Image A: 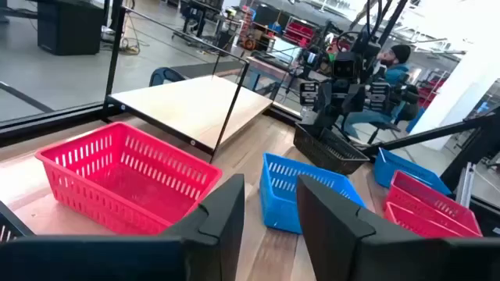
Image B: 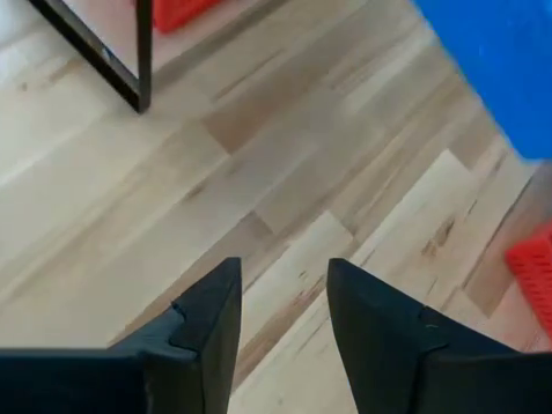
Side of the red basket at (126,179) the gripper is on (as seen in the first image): right
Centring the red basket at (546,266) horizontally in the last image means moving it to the left.
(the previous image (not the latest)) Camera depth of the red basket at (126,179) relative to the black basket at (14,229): farther.
